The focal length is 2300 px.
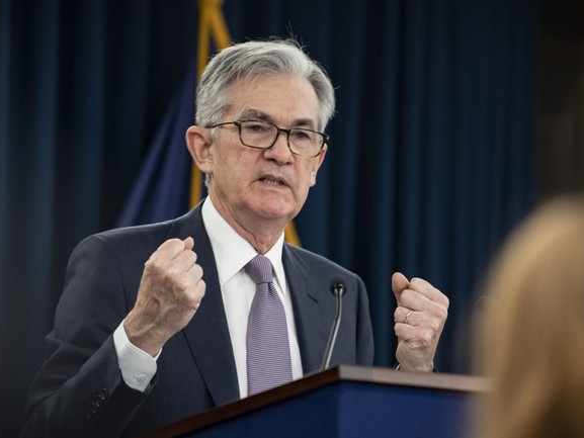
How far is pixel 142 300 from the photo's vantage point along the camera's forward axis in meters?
5.25

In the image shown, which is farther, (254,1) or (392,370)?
(254,1)

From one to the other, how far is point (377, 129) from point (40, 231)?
2319mm

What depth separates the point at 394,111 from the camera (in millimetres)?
10617

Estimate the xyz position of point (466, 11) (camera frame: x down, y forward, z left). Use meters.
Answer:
(-1.01, 11.16, -0.84)

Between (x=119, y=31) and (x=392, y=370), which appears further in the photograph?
(x=119, y=31)

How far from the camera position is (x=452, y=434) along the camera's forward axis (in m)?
4.14

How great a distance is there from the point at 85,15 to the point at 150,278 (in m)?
4.09

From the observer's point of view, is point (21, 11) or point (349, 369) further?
point (21, 11)

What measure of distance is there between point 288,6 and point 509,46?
1523mm

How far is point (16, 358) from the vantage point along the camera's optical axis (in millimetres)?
8499

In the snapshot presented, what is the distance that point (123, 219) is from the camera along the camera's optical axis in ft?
29.0

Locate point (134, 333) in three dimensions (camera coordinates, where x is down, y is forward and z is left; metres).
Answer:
(0.26, 5.23, 0.36)

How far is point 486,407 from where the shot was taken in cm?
197

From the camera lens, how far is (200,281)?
17.2 feet

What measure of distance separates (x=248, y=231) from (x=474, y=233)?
14.9 feet

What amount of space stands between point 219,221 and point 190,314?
1.34 m

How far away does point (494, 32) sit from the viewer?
1131 centimetres

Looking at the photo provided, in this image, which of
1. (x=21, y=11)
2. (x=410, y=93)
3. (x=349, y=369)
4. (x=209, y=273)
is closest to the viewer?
(x=349, y=369)

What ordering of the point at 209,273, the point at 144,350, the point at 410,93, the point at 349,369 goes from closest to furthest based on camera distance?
1. the point at 349,369
2. the point at 144,350
3. the point at 209,273
4. the point at 410,93

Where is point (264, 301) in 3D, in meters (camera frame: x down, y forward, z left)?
(0.23, 6.33, 0.08)

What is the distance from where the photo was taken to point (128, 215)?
8.84 m

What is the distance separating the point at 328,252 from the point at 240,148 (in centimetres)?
366
